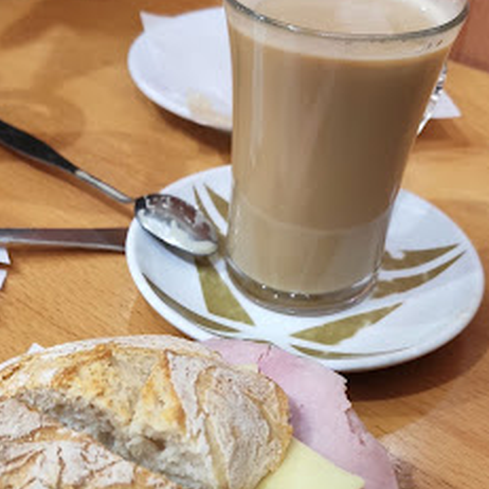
What's the depth of the spot at [363, 185] in this frame? Report lengths in mm. A rough figure will do. Leave out the unit. 419
Hey, which is nearer the camera, the white paper napkin at [208, 66] or the white plate at [337, 339]? white plate
Find the depth of the spot at [301, 471]. Report lengths in mm. A rough figure will do. Leave out the unit. 342
Which has more distance from the camera: the floury bread crust at [155, 409] or the blurred glass tumbler at [327, 115]? blurred glass tumbler
What's the straight distance from the white paper napkin at [208, 66] over to the blurred glass tumbler at [327, 115]? Report lengths in mm. A rough figure will do. Leave out the unit. 188
For this image, determine the depth of the metal teaspoon at [147, 208]. Report lengths in mm. A rough figure will do. Leave out the unit. 475
At what distance from the camera does the spot at [81, 460] appear? Report lengths in mm. A rough figure will do. Leave out the unit. 327
